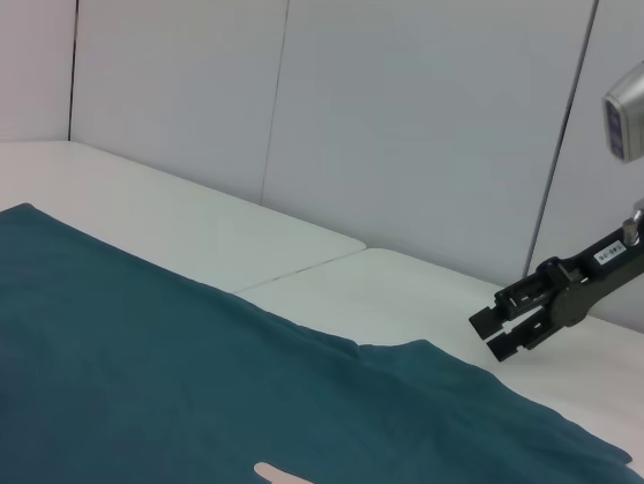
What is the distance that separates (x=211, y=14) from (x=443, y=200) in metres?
0.408

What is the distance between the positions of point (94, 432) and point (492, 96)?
58.0 cm

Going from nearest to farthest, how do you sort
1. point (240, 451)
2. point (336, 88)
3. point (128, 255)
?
1. point (240, 451)
2. point (128, 255)
3. point (336, 88)

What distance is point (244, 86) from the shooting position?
95.0cm

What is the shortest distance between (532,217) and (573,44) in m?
0.188

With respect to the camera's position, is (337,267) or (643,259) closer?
(643,259)

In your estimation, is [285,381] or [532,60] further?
[532,60]

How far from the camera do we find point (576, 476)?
43.4 cm

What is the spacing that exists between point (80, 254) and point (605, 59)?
55.9 cm

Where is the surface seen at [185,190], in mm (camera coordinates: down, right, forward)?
(-71, -188, 958)

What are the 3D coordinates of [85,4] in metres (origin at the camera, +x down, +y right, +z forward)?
(-0.355, -0.352, 1.047)

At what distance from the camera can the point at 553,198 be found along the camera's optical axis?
30.90 inches

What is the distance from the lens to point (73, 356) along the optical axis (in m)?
0.472

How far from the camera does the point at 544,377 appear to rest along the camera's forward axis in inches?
23.23

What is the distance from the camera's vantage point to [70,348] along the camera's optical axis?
48.2cm

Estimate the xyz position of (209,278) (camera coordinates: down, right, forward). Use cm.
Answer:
(3.5, -10.7, 66.4)

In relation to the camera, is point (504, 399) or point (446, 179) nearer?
point (504, 399)

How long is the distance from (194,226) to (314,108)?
22.9cm

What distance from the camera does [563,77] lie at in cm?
76.1

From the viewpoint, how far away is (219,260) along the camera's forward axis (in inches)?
28.28

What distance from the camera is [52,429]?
39.2 centimetres

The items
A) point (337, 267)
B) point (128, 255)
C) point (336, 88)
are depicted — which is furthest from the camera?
point (336, 88)

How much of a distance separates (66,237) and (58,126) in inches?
18.36
